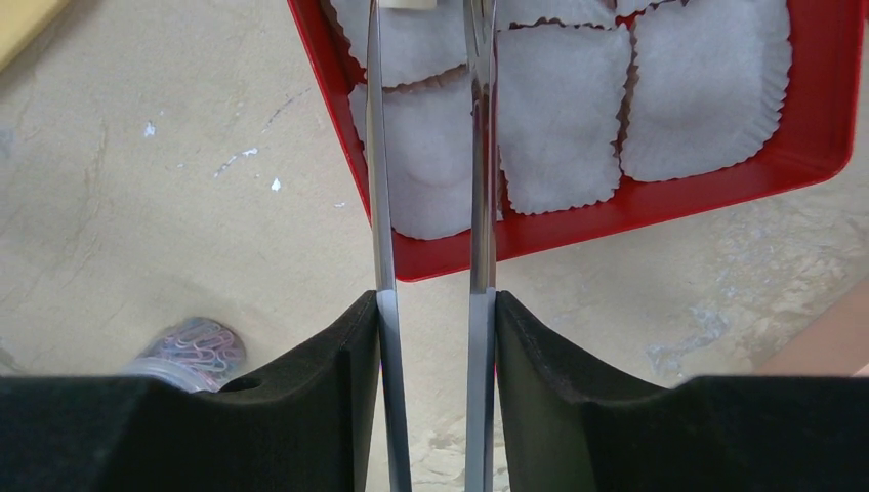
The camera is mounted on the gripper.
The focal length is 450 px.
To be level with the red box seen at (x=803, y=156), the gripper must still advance 0.07 meters.
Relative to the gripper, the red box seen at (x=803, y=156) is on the right.
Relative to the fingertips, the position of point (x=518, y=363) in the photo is lower.
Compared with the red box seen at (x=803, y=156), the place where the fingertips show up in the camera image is lower.
